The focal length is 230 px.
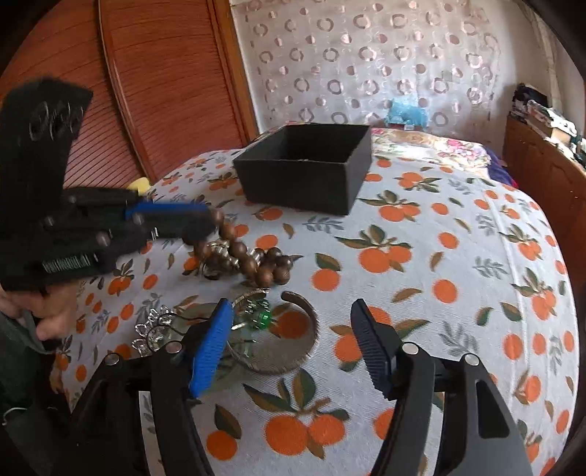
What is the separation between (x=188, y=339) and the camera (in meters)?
0.080

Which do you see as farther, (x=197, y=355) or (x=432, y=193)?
(x=432, y=193)

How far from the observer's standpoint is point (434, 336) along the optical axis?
0.118m

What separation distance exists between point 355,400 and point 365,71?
6.958ft

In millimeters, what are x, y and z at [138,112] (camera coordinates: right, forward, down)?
(-643, 656, -563)

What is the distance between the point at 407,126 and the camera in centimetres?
144.7

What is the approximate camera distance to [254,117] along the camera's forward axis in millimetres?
2093

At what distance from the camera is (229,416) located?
10.6 cm

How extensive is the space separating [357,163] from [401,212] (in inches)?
2.60

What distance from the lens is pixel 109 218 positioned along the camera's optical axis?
0.297 ft

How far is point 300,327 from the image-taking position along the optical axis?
0.145m

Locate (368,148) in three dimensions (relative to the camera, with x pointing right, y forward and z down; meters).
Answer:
(0.092, 0.241, -0.118)

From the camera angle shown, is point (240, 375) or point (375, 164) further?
point (375, 164)

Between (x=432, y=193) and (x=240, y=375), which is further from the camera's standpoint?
(x=432, y=193)

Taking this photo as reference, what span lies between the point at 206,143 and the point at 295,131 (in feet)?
3.233

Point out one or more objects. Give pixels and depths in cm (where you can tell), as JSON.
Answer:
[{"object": "bedspread", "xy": [458, 227], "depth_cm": 17.6}, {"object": "open black box", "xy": [308, 172], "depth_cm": 19.7}, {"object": "silver brooch", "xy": [154, 331], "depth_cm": 15.1}, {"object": "brown bead string", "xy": [253, 262]}, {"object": "metal cuff", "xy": [293, 348], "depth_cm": 13.5}]

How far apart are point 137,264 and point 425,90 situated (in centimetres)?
214.2

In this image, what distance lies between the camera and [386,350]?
74 mm
